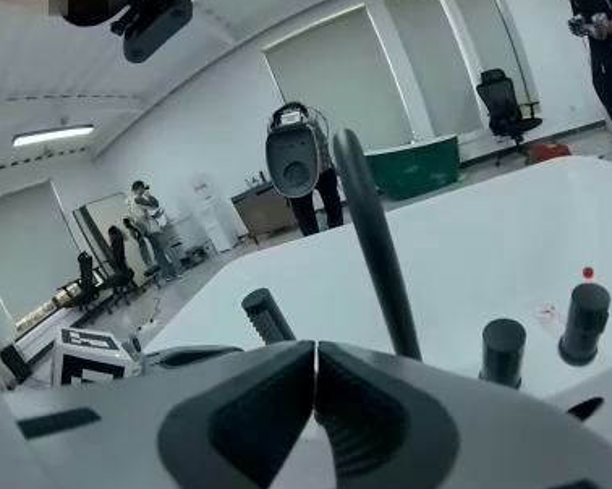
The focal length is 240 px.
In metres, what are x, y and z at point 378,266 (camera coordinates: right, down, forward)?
(0.056, 0.018, 0.186)

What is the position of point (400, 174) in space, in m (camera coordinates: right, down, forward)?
(1.028, -0.754, 2.449)

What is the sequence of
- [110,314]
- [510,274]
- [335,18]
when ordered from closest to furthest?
[510,274] → [335,18] → [110,314]

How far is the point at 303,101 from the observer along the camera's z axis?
296.2 centimetres

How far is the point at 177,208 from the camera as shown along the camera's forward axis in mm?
3887

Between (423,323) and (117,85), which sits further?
(117,85)

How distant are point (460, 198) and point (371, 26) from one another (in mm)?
3080

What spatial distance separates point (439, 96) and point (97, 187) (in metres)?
5.770

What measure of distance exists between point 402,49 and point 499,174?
1914 mm

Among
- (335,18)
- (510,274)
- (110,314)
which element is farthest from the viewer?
(110,314)

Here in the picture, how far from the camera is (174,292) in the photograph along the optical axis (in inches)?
113.41

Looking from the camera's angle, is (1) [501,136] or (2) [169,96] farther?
(2) [169,96]

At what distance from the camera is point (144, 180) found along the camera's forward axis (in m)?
3.796

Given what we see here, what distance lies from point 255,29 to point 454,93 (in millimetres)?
2674

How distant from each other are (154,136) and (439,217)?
14.168 ft

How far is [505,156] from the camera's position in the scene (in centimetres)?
240.1

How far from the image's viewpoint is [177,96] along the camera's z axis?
120.75 inches

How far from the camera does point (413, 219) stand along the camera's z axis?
0.795 meters

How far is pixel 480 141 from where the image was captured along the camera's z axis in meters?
2.518

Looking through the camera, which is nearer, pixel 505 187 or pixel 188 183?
pixel 505 187

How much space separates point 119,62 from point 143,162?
1931mm

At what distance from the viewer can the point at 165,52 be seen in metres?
2.264

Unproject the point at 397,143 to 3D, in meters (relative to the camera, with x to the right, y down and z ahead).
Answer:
(1.223, -1.339, 2.939)
